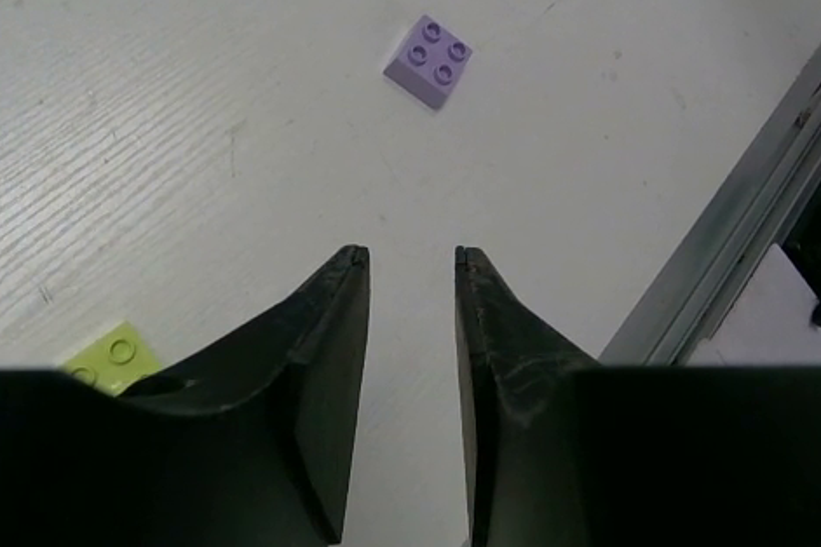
- Knock the lavender lego at pixel <431, 60> into the pale yellow-green plastic brick at pixel <121, 359>: which way does the pale yellow-green plastic brick at pixel <121, 359> go on camera, left or right?
1: left
2: right
- 1: left
- If the photo were rotated 90 degrees clockwise, would the lavender lego at pixel <431, 60> appear above or below the pale yellow-green plastic brick at pixel <121, 359>?
1: above
2: below
- 2: below
